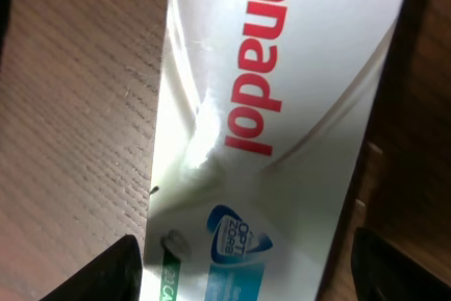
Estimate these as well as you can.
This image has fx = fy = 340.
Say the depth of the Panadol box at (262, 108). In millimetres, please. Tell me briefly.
Looks like 78 millimeters.

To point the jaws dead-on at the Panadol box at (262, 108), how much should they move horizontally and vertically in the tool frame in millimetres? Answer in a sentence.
Shift 6 millimeters to the right and 45 millimeters up.

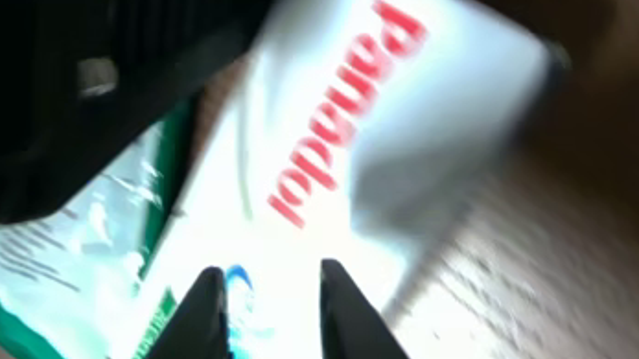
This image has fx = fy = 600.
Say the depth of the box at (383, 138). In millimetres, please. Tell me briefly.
Looks like 127 millimeters.

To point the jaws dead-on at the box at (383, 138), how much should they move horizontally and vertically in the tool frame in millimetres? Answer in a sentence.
Shift 27 millimeters to the right and 10 millimeters up.

